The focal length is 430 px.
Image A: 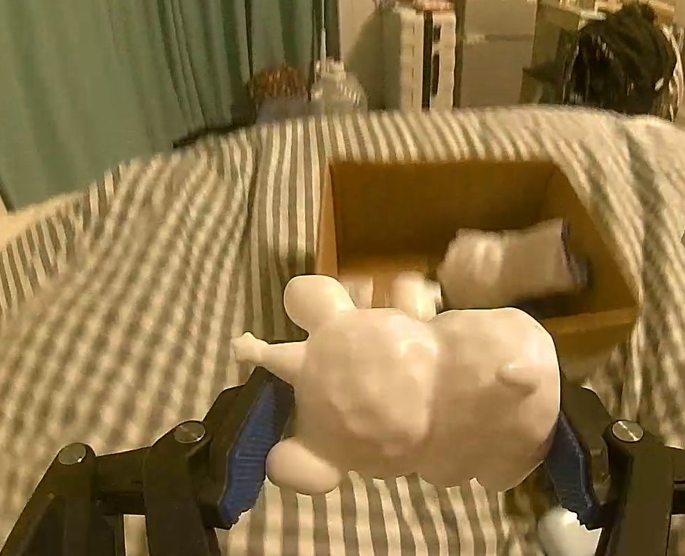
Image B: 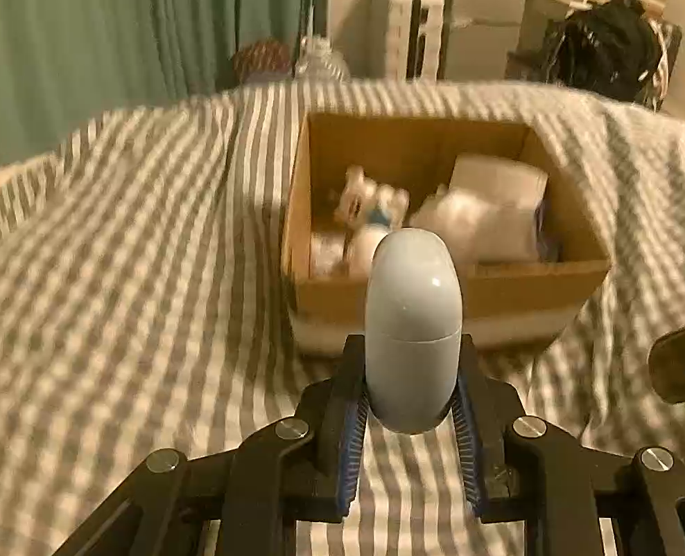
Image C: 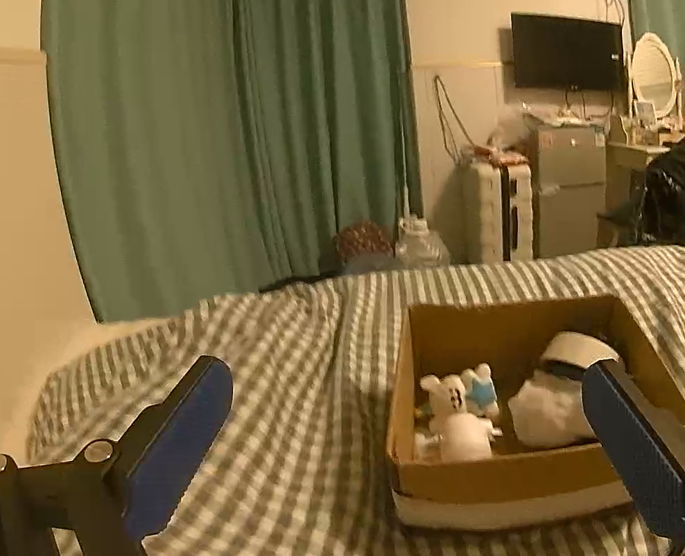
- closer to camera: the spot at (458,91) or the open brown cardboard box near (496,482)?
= open brown cardboard box near (496,482)
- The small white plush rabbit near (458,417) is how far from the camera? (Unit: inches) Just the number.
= 14.0
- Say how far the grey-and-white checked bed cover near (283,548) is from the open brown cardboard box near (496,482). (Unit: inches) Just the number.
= 5.8
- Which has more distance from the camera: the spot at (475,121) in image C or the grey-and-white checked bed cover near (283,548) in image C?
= spot at (475,121) in image C
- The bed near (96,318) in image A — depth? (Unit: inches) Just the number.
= 10.7
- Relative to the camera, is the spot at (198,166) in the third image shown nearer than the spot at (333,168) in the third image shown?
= yes
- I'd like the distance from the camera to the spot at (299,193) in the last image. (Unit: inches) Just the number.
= 94.8
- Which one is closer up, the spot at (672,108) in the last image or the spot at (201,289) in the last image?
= spot at (201,289) in the last image
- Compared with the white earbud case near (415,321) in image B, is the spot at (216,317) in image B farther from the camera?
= yes
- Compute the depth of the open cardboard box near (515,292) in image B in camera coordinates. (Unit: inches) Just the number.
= 10.2
